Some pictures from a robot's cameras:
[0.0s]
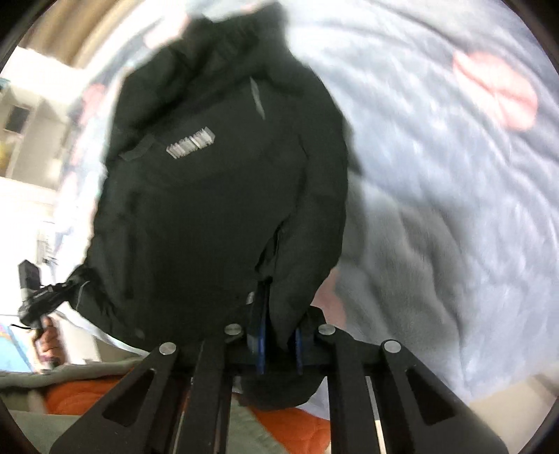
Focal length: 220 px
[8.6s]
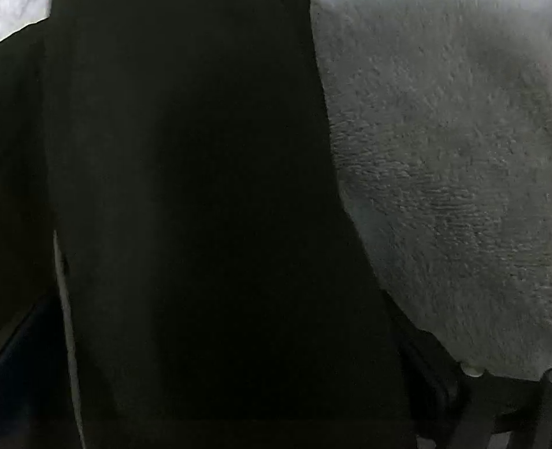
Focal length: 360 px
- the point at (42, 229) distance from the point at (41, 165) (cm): 2.4
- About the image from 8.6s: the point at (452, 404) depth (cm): 6.6
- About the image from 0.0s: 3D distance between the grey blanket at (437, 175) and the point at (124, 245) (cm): 41.5
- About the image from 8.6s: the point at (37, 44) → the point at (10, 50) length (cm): 1.5
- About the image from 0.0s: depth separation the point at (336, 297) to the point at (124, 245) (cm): 11.0
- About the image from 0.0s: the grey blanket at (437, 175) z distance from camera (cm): 14.3
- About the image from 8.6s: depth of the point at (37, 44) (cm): 11.2
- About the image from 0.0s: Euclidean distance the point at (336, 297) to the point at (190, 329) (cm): 16.3
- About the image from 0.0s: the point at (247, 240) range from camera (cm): 19.4
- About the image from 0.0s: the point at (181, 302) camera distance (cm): 22.1
